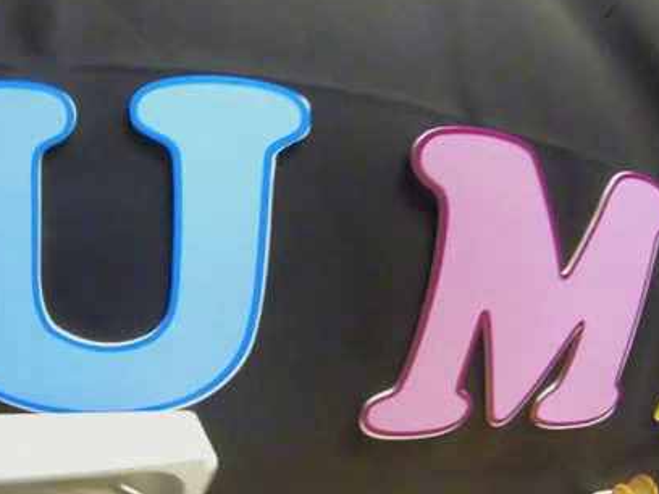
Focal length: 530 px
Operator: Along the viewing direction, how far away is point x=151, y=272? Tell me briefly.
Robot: About 13.8 inches.
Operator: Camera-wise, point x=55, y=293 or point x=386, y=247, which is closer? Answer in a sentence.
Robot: Point x=55, y=293 sits closer.
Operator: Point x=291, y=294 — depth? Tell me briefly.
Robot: 15.0 inches, roughly.
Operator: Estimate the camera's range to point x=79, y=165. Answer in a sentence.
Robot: It's roughly 12.7 inches from the lens.
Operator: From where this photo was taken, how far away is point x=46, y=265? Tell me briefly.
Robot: Estimated at 12.9 inches.
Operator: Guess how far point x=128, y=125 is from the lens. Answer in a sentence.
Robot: The camera is 13.0 inches from point x=128, y=125.
